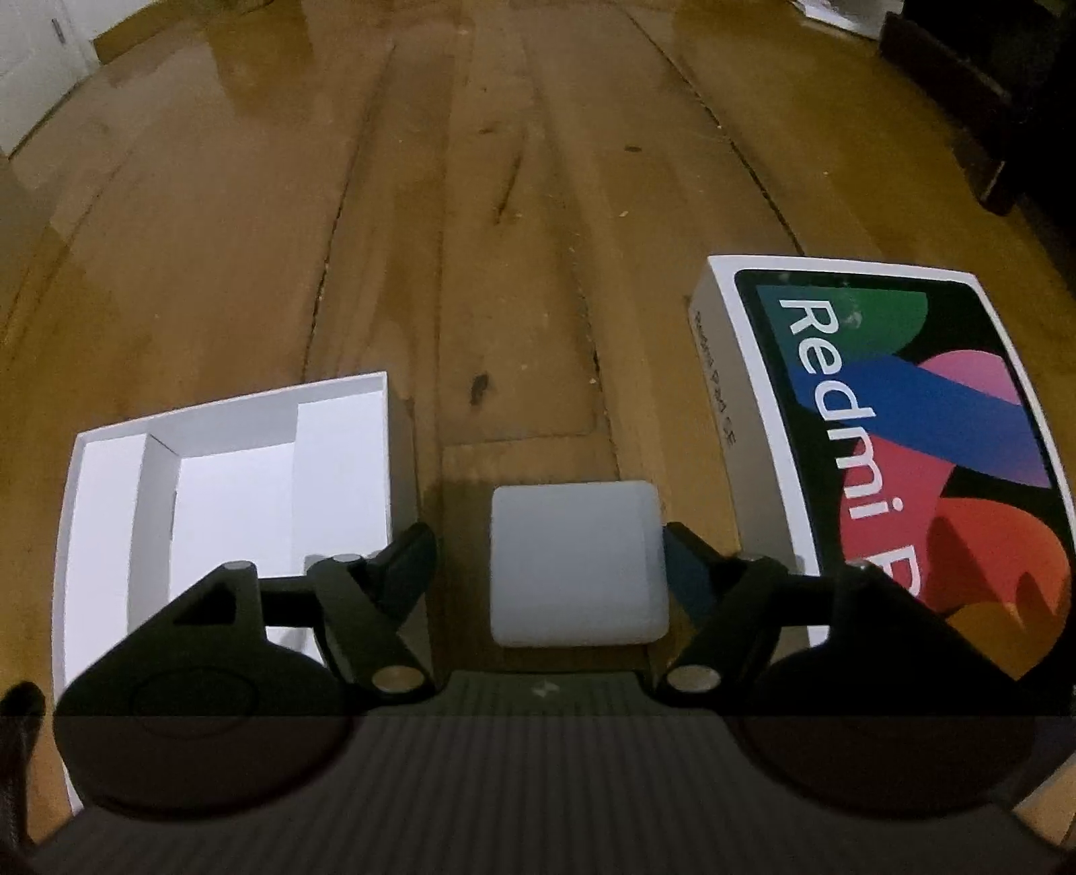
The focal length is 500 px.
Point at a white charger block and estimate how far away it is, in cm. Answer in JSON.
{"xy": [577, 554], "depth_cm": 14.4}
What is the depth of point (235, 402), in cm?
16.3
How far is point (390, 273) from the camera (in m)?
0.233
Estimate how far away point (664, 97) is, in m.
0.319
